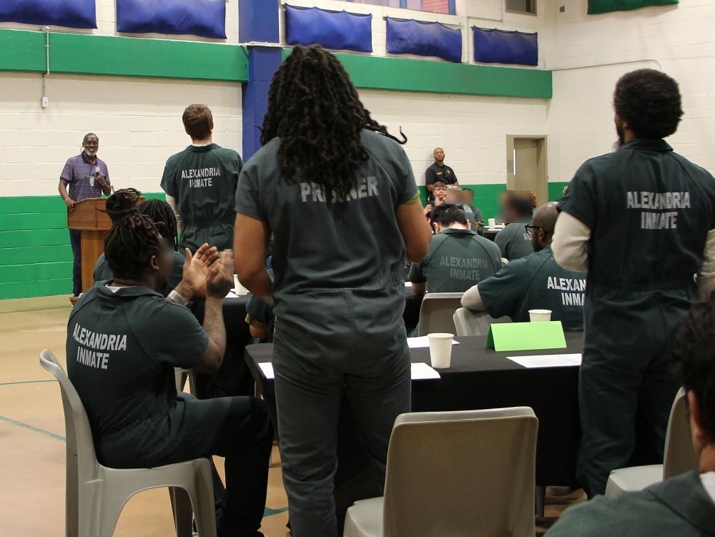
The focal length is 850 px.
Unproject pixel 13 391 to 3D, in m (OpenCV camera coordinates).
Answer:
(-2.03, 0.72, 5.02)

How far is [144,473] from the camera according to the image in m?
2.29

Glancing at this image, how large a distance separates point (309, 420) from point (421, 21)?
10772 mm

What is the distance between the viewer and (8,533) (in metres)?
2.96

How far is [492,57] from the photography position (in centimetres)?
1284

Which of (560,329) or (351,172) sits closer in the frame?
(351,172)

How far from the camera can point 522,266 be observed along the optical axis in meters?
3.12

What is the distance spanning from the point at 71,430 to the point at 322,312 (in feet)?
2.71

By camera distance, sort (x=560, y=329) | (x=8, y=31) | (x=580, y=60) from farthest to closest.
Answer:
(x=580, y=60) > (x=8, y=31) > (x=560, y=329)

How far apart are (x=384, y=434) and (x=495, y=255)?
222cm

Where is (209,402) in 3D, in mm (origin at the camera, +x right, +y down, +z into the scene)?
(-424, 383, 2439)

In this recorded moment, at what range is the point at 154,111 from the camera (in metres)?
9.50

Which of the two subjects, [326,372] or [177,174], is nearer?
[326,372]

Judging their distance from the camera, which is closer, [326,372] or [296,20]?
[326,372]

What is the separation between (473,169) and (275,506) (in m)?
10.1

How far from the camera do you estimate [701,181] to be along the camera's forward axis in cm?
234

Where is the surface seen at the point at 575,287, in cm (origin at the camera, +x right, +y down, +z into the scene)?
(79, 7, 310)

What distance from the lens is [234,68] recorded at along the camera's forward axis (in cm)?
1003

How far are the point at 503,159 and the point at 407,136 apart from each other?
7.08 feet

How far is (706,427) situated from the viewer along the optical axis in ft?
2.89

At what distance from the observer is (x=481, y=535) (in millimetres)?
1865

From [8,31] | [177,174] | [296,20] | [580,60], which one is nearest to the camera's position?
[177,174]

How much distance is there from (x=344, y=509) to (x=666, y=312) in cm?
110
